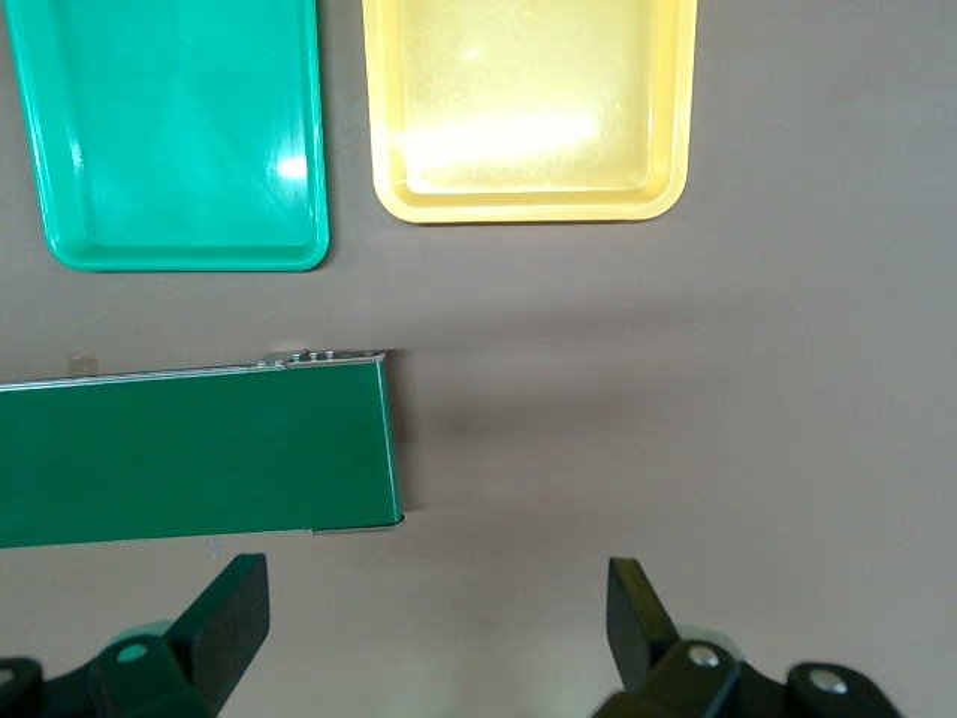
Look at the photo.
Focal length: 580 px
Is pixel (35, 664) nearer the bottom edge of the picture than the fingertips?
yes
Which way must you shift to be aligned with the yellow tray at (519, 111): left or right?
right
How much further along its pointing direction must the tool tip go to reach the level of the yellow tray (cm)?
36.6
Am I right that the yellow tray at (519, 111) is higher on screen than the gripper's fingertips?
yes
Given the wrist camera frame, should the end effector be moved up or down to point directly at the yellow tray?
up
